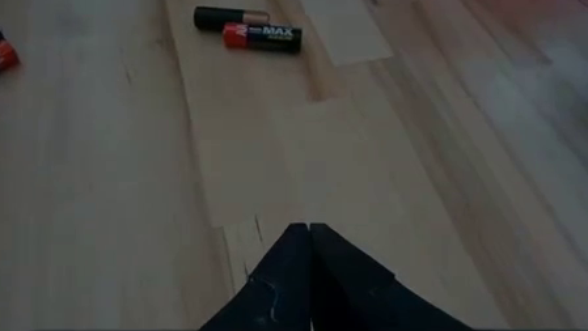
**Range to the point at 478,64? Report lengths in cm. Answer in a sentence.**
The point at 478,64 has a depth from the camera of 27 centimeters.

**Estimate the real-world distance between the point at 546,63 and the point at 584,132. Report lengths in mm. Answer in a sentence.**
As the crow flies, the point at 546,63 to the point at 584,132 is 57 millimeters.

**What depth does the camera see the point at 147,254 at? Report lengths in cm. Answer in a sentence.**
The estimated depth of the point at 147,254 from the camera is 19 centimeters.

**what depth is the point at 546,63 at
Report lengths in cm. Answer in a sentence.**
From the viewpoint of this photo, the point at 546,63 is 28 centimeters away.

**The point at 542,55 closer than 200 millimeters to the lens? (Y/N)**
N

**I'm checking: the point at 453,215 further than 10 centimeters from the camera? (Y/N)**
Y

